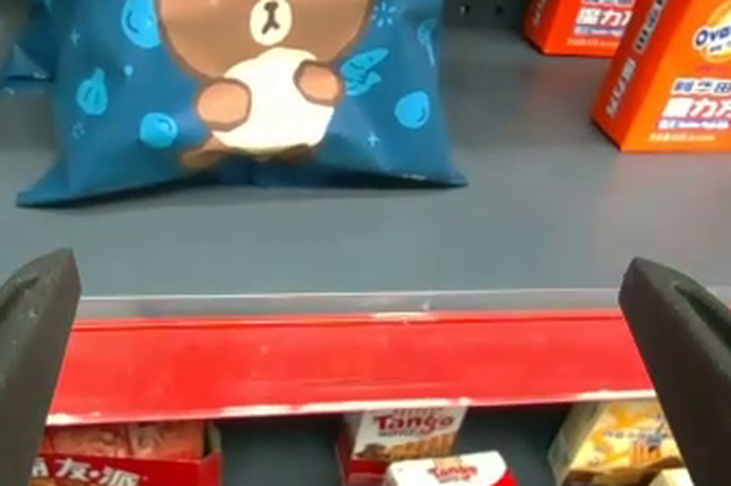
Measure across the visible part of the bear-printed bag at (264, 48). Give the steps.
Real size ≈ 16.5 cm
Opposite edges: (56, 56), (436, 43)
Size in the image = √((436 - 56)² + (56 - 43)²) = 380 px
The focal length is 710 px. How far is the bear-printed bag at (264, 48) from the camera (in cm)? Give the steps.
Distance from the camera = focal length × real size / size in the image = 710 × 16.5 / 380 = 30.8 cm
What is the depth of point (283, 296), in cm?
27.9
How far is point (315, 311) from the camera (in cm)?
28.3
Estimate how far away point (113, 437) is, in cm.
58.7
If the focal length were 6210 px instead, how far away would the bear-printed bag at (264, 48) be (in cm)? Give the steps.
Distance from the camera = focal length × real size / size in the image = 6210 × 16.5 / 380 = 269.6 cm
